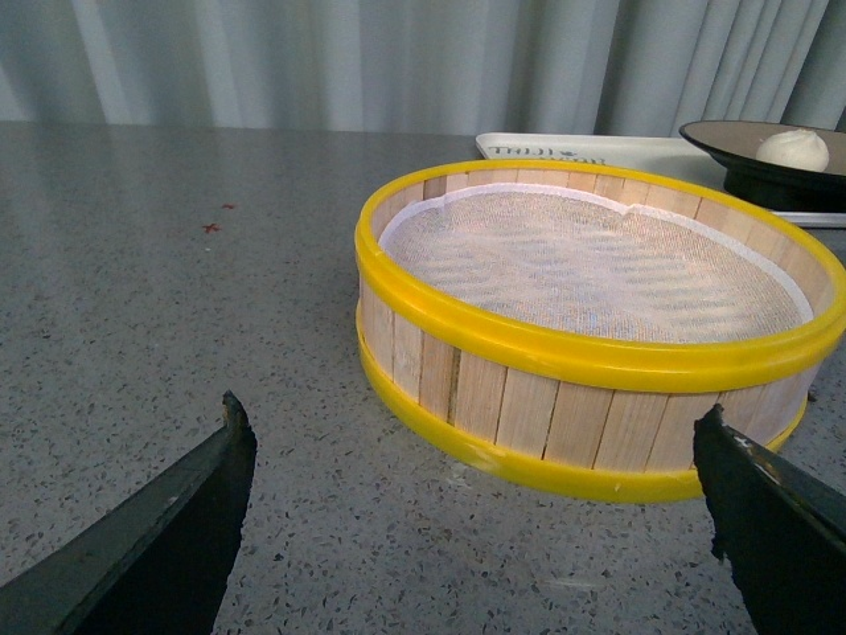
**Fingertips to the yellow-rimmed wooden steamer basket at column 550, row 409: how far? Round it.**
3 in.

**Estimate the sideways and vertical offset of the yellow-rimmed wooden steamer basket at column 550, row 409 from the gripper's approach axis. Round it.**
Right by 1 in, down by 2 in.

